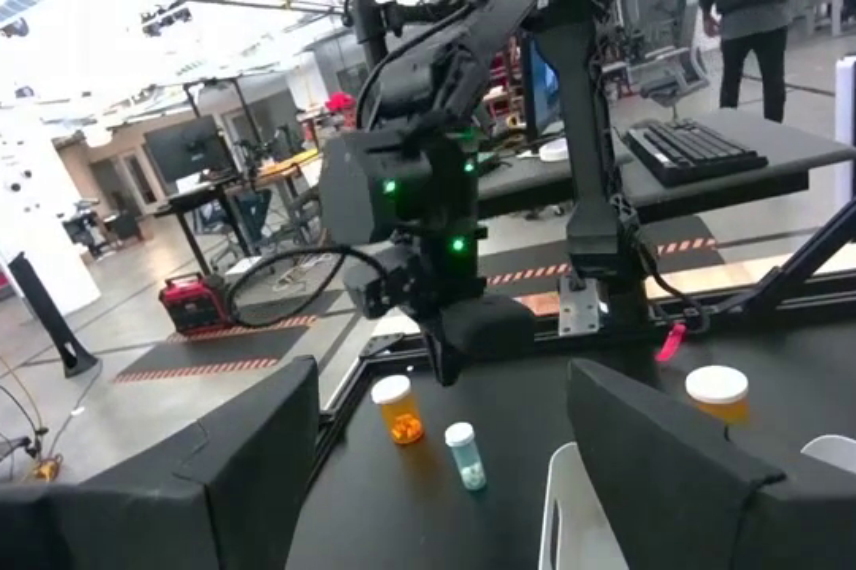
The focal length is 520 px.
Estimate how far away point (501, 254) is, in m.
3.29
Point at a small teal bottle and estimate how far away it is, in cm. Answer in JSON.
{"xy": [460, 434], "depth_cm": 48.1}
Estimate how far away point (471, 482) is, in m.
0.49
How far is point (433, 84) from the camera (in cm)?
36.0
